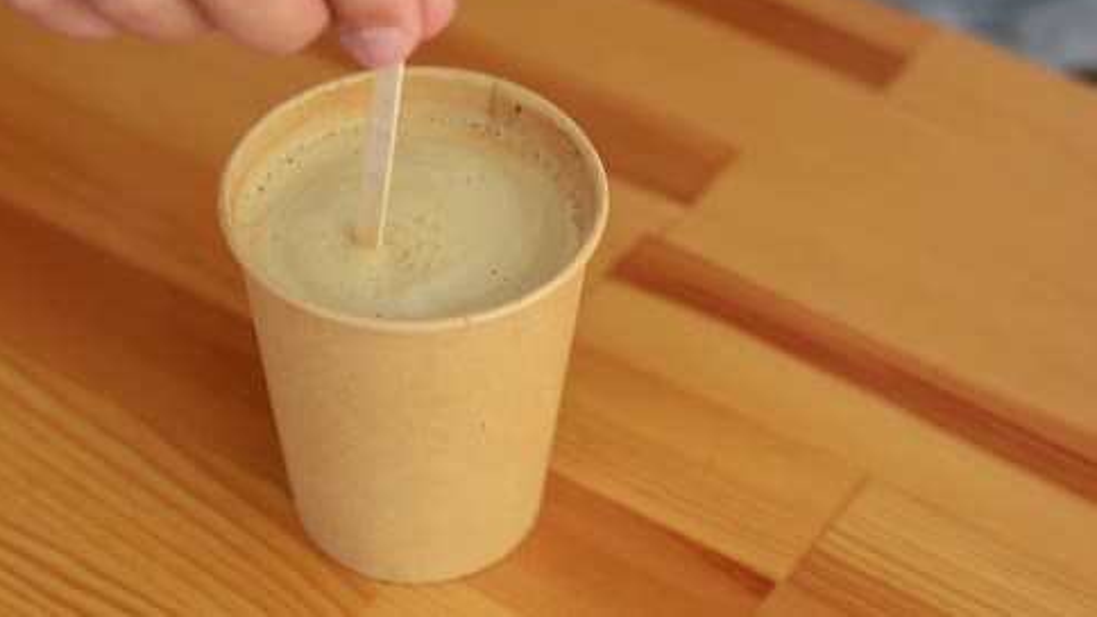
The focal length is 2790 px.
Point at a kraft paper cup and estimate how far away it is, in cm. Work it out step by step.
Pixel: (415, 386)
Endpoints: (411, 69), (420, 581)
Apparent size = sqrt((420 - 411)^2 + (581 - 69)^2) = 512 px
True size ≈ 10.7 cm
Distance from the camera = focal length * true size / apparent size = 2790 * 10.7 / 512 = 58.3 cm
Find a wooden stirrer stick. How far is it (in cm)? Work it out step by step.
Pixel: (379, 155)
Endpoints: (368, 246), (390, 66)
Apparent size = sqrt((390 - 368)^2 + (246 - 66)^2) = 181 px
True size ≈ 3.6 cm
Distance from the camera = focal length * true size / apparent size = 2790 * 3.6 / 181 = 55.5 cm
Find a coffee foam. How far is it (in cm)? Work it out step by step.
Pixel: (438, 218)
Endpoints: (239, 227), (588, 205)
Apparent size = sqrt((588 - 239)^2 + (227 - 205)^2) = 350 px
True size ≈ 7.5 cm
Distance from the camera = focal length * true size / apparent size = 2790 * 7.5 / 350 = 59.8 cm
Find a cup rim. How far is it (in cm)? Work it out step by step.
Pixel: (443, 320)
Endpoints: (220, 212), (606, 203)
Apparent size = sqrt((606 - 220)^2 + (212 - 203)^2) = 386 px
True size ≈ 8.2 cm
Distance from the camera = focal length * true size / apparent size = 2790 * 8.2 / 386 = 59.3 cm
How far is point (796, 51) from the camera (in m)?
0.725
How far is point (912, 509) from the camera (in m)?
0.620
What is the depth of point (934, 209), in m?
0.684
